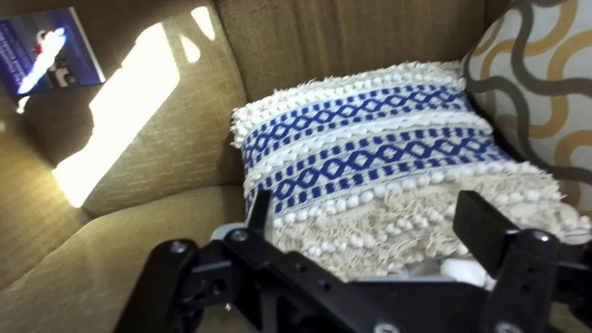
**How far is pixel (119,105) from where the picture was taken? Roughly is fine. Tell me briefly.**
The camera depth at pixel (119,105) is 78 centimeters.

**How far from pixel (7,230) is pixel (489,46)? Roughly is fine. Tell me briefly.**
Going straight from pixel (489,46) to pixel (7,230) covers 107 centimeters.

**How far apart are pixel (105,151) and pixel (67,162) in real space, point to point? Roughly is fine. Tell me briefly.**
The estimated distance from pixel (67,162) to pixel (105,151) is 12 centimeters.

